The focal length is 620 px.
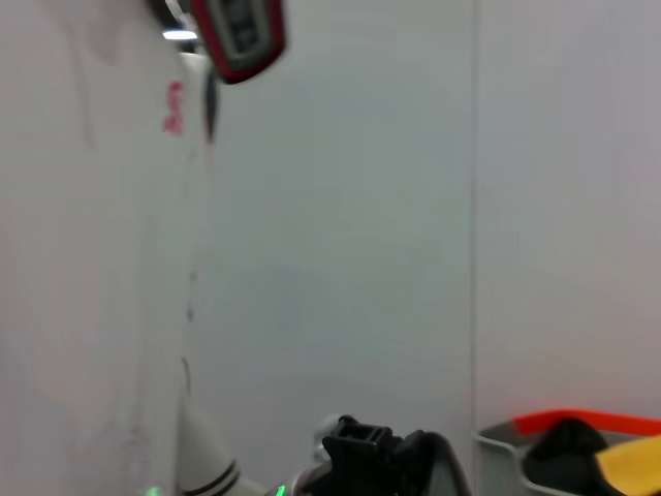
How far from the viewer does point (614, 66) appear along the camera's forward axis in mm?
891

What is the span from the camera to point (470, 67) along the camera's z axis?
2.889ft

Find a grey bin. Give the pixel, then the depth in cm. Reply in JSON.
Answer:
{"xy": [496, 459], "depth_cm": 68.3}

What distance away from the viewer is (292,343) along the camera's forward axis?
865 mm

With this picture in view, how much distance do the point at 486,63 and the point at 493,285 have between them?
1.022 feet

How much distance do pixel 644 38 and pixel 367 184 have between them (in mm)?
447

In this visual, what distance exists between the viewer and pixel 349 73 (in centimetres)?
87.1

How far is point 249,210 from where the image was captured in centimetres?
86.4

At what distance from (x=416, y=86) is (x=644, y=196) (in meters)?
0.353

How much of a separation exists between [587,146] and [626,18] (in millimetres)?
196

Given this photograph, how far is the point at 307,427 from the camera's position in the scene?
0.859m

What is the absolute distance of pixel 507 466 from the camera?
67.2 centimetres

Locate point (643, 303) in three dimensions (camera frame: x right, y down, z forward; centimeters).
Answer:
(42.4, 7.4, 87.4)

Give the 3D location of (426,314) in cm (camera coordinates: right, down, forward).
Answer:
(12.4, 9.0, 87.2)

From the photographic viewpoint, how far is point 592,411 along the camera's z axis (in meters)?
0.853
